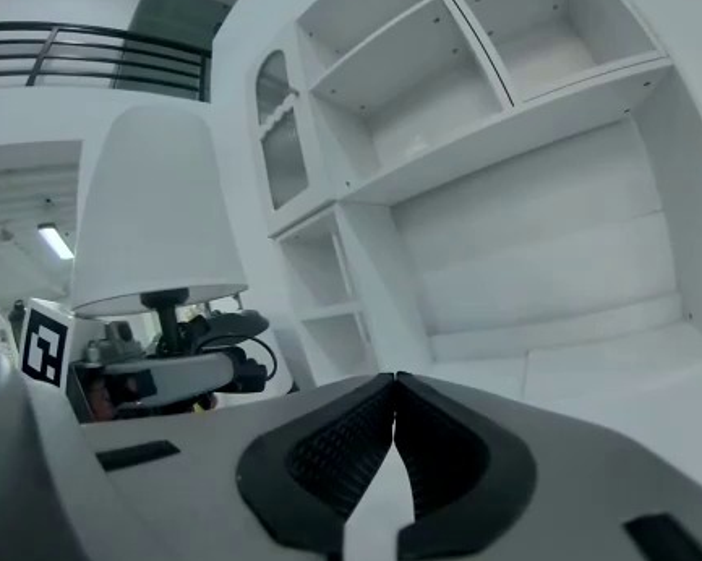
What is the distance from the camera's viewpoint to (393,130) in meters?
0.646

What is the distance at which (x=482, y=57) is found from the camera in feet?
0.877

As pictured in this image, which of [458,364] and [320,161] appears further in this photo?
[458,364]

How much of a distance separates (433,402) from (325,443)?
0.041 meters

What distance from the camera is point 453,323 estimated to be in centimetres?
67.8

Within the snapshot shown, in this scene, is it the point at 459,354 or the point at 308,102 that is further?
the point at 459,354

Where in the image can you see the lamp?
(156, 206)

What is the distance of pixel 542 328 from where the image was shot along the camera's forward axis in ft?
1.626

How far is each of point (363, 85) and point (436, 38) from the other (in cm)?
22.7

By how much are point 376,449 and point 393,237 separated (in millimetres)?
625

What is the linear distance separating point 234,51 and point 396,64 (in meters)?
1.754

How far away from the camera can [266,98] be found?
0.640 m

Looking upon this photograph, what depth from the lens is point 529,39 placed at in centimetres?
32.9

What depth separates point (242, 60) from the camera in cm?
125.2

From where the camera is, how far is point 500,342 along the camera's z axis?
576 millimetres

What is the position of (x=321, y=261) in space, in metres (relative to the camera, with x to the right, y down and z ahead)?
(-0.099, -0.062, 0.831)

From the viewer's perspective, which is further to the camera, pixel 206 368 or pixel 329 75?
pixel 329 75

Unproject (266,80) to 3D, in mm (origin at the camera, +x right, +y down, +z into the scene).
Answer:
(-298, -620, 629)
